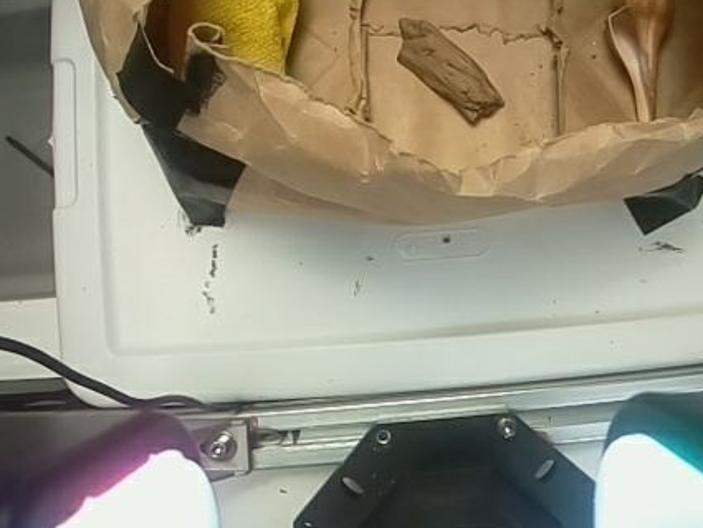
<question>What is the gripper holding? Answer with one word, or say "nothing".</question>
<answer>nothing</answer>
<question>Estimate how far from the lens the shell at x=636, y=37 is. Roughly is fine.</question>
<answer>269 mm.</answer>
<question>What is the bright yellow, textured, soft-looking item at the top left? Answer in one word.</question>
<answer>cloth</answer>
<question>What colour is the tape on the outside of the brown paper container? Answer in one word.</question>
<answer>black</answer>
